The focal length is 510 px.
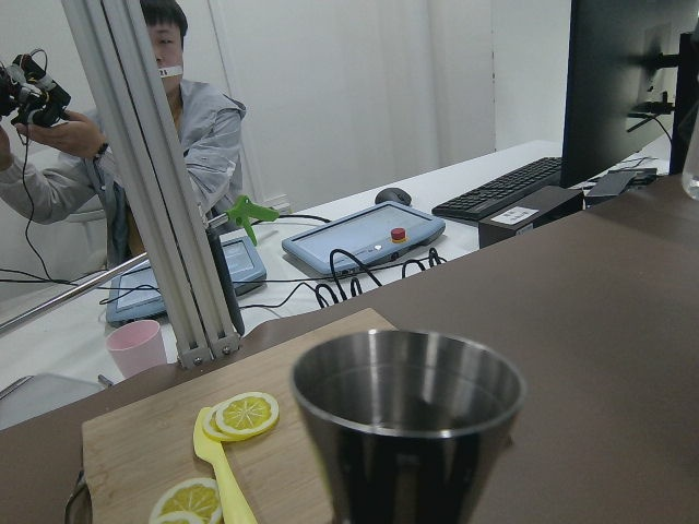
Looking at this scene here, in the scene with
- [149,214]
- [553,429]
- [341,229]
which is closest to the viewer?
[553,429]

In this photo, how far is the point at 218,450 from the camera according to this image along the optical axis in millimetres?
426

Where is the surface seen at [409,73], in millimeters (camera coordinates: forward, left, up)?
(2436, -283, 918)

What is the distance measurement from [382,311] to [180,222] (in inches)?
10.30

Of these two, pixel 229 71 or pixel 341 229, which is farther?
pixel 229 71

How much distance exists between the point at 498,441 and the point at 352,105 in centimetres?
264.4

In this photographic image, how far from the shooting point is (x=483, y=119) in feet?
7.495

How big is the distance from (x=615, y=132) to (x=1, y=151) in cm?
119.1

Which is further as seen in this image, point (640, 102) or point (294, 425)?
point (640, 102)

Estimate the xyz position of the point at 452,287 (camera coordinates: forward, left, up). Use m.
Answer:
(0.659, -0.133, -0.029)

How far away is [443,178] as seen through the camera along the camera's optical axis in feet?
4.647

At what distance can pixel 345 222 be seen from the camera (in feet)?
3.781

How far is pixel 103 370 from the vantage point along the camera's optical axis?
2.628 feet

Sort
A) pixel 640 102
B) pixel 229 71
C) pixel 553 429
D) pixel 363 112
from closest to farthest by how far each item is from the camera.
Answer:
pixel 553 429, pixel 640 102, pixel 229 71, pixel 363 112

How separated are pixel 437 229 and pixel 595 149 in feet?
1.054

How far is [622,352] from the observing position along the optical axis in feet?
1.634

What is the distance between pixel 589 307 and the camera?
575 millimetres

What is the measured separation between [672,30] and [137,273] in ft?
3.700

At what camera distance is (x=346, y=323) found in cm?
59.4

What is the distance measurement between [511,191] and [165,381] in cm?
88.2

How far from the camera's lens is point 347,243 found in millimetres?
1040

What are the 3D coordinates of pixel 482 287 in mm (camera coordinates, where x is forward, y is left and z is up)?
(647, -168, -29)

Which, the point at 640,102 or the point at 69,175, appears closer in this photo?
the point at 640,102
